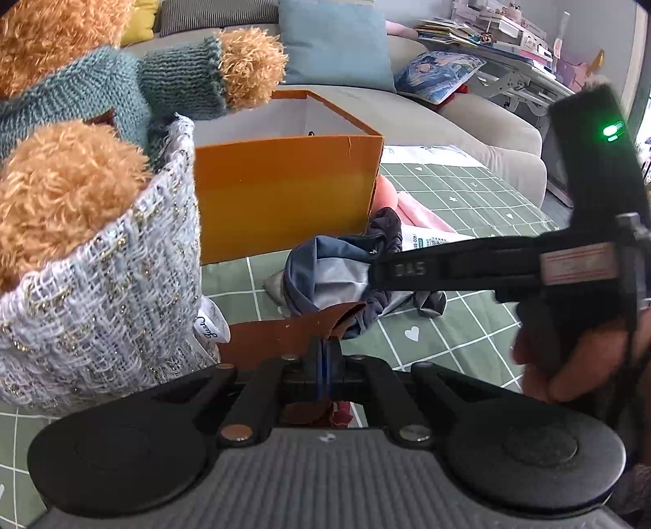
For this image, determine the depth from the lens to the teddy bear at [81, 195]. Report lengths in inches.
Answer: 1.8 in
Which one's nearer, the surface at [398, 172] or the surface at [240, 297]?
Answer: the surface at [240, 297]
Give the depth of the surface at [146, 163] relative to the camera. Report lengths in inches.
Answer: 2.7 in
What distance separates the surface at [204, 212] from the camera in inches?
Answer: 8.9 in
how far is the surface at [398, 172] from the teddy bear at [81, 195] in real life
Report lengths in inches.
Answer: 18.3 in
